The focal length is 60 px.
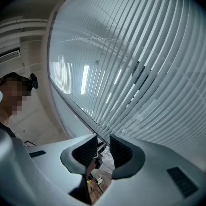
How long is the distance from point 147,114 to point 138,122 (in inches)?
2.08

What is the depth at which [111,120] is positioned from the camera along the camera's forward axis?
307 mm

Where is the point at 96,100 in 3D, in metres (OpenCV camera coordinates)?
(-0.034, -0.011, 0.313)

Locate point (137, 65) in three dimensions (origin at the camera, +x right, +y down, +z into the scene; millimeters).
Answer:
(106, -114, 153)

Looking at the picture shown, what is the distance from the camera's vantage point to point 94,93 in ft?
0.990

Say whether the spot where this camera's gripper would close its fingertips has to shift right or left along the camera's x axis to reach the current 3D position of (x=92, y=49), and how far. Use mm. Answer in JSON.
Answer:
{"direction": "left", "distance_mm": 36}

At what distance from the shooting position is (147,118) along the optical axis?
19.4 cm

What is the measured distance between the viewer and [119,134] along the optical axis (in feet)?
1.016

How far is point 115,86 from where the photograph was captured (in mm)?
225

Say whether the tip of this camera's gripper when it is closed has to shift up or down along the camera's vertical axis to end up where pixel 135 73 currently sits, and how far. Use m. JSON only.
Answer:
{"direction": "up", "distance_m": 0.145}

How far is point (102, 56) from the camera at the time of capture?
0.655 ft

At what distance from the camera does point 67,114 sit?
0.719m

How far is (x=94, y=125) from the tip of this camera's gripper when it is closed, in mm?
336

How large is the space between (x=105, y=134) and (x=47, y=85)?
1.212 m

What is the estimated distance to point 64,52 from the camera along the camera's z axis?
31.8 cm

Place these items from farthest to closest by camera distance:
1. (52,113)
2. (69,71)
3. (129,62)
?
(52,113) > (69,71) > (129,62)

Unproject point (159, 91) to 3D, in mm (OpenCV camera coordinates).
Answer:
(170, -36, 144)

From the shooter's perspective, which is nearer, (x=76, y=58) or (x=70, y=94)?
(x=76, y=58)

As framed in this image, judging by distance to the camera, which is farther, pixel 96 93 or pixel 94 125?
pixel 94 125

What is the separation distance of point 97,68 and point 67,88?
1.168ft

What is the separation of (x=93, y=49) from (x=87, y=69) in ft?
0.314

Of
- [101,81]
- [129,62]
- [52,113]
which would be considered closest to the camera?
[129,62]

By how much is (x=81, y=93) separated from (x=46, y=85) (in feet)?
3.313

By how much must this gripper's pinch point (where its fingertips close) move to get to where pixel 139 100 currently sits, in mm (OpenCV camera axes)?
(134, -62, 84)

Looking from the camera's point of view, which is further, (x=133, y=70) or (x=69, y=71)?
(x=69, y=71)

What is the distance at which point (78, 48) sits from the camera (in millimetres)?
244

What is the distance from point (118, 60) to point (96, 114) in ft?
0.964
